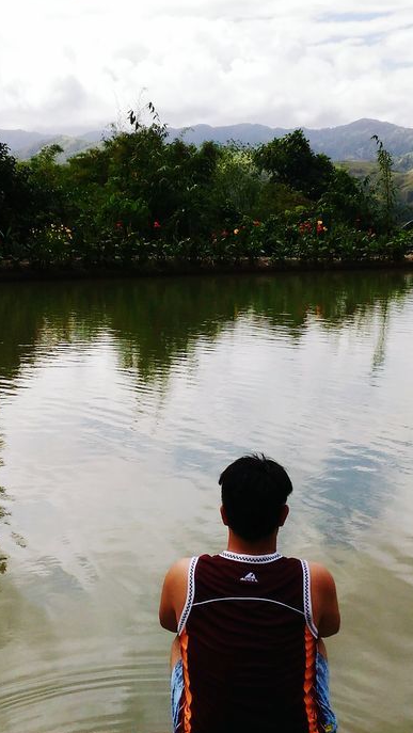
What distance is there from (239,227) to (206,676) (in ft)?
79.7

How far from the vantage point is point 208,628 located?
6.84 feet

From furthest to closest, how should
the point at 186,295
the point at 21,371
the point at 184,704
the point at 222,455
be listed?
the point at 186,295
the point at 21,371
the point at 222,455
the point at 184,704

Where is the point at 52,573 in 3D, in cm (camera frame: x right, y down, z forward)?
(-76, 103, 443)

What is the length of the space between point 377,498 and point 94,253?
704 inches

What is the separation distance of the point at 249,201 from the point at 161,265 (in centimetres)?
1025

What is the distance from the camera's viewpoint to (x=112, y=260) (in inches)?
901

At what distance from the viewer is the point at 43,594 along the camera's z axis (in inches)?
164

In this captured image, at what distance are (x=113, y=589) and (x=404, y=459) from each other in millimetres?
2963

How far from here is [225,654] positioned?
204 centimetres

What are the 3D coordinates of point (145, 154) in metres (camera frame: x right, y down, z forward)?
(-1.71, -5.99, 26.01)

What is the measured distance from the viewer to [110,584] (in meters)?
4.29

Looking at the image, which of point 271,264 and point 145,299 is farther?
point 271,264

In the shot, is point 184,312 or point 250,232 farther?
point 250,232

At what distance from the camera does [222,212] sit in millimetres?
26462

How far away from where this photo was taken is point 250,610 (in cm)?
208

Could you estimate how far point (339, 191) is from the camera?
31.0 m

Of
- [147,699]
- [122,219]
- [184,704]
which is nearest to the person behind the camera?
[184,704]

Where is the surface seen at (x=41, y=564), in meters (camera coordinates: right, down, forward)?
(-0.84, 1.01, 4.54)

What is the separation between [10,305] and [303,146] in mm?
28566

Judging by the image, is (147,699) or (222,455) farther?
(222,455)

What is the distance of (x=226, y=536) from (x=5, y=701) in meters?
1.98

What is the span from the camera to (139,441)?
7039 millimetres
